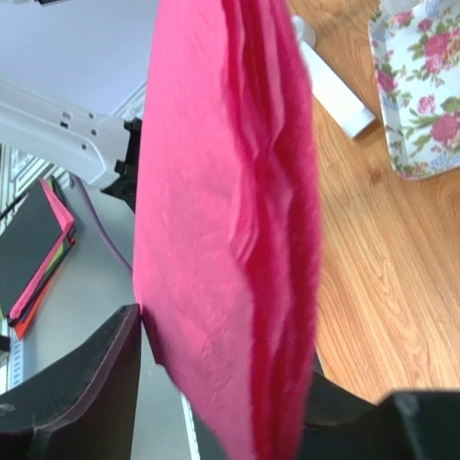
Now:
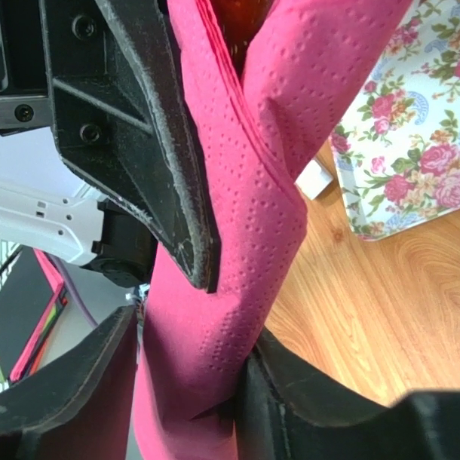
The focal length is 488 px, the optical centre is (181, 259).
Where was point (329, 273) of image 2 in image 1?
[362, 214]
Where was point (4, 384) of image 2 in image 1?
[2, 324]
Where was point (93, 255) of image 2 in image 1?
[116, 175]
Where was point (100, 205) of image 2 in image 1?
[127, 125]
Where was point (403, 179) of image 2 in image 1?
[453, 119]
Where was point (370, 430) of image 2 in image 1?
on the gripper
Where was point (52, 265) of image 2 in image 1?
[62, 203]
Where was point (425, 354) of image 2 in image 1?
out of view
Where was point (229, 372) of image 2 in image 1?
moved
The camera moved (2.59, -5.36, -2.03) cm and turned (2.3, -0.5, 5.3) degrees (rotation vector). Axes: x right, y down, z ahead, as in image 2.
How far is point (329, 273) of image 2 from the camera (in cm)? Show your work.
Same point in image 1: (362, 214)
Lens distortion: small
Corrected for the turn = (362, 214) rotated by (-2.3, 0.5, -5.3) degrees = (362, 217)
Parallax in y = 217 - 273 = -56 px
Pixels from centre = 217 - 259 = -42 px
Depth = (focal length × move down - pixels from centre × move ahead) / parallax = (488 × (-5.36) - (-42) × (-2.03)) / (-56) = (-2615.68 - 85.26) / (-56) = -2700.94 / (-56) = 48.2 cm
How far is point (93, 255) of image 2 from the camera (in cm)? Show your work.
Same point in image 1: (116, 175)
Lens distortion: small
Corrected for the turn = (116, 175) rotated by (-2.3, 0.5, -5.3) degrees = (114, 201)
Parallax in y = 201 - 255 = -54 px
Pixels from centre = 201 - 259 = -58 px
Depth = (focal length × move down - pixels from centre × move ahead) / parallax = (488 × (-5.36) - (-58) × (-2.03)) / (-54) = (-2615.68 - 117.74) / (-54) = -2733.42 / (-54) = 50.6 cm
